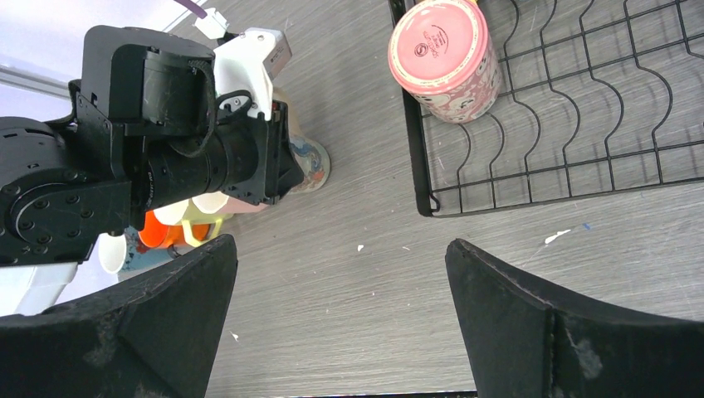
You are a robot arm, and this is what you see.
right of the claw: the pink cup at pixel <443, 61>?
Yes
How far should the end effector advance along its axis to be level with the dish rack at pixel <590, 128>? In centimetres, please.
20.8
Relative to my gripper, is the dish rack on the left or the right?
right
